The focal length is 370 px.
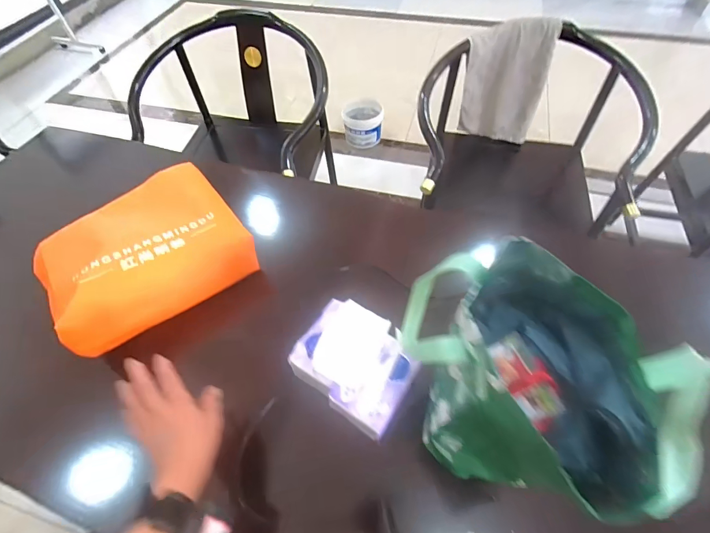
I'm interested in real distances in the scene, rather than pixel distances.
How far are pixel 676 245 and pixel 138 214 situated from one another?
1.638m

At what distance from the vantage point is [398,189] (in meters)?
1.903

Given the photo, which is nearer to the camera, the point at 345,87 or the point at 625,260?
the point at 625,260

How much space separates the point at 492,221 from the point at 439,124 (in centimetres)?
63.6

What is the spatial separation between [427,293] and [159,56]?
1.276 meters

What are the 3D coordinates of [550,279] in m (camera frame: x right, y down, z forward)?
(0.209, 0.014, 0.391)

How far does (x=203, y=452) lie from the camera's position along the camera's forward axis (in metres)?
0.418

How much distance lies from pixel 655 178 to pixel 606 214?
0.655 m

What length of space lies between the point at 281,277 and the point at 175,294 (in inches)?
75.55

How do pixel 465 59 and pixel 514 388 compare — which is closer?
pixel 514 388

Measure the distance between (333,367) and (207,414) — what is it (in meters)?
0.180

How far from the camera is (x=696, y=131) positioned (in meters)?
1.297

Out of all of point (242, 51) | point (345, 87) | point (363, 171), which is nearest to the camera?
point (242, 51)

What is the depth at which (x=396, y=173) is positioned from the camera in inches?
74.42

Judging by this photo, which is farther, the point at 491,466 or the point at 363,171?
the point at 363,171

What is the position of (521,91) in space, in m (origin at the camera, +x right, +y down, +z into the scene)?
(0.565, -0.595, 1.245)

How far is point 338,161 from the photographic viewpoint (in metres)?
1.969

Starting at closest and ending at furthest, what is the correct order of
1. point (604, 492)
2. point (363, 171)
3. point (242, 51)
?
1. point (604, 492)
2. point (242, 51)
3. point (363, 171)

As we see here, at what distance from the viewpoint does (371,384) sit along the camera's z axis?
0.534 meters

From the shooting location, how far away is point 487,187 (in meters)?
1.695

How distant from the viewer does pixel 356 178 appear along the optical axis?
6.428 feet

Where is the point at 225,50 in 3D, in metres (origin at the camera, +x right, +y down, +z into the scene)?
(-0.854, -1.417, 2.406)

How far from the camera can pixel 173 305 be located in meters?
0.616
